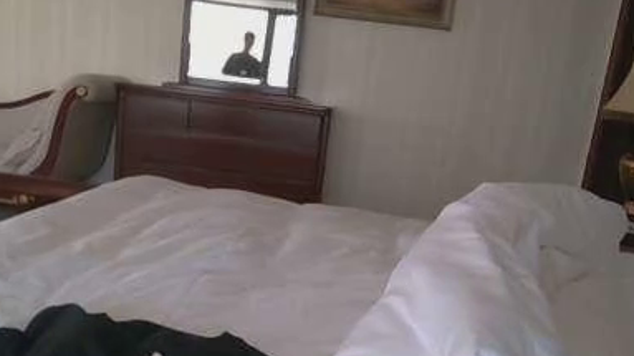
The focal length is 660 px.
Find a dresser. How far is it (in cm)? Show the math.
Location: (197, 136)
Edge pixels: (117, 127), (324, 153)
Size in the image = sqrt((324 - 117)^2 + (153 - 127)^2) = 209 px
Real size: about 110.7 cm
Distance from the camera = focal length * real size / size in the image = 660 * 110.7 / 209 = 349.6 cm
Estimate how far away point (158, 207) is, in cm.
166.5
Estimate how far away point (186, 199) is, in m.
1.788
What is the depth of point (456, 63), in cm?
374.8
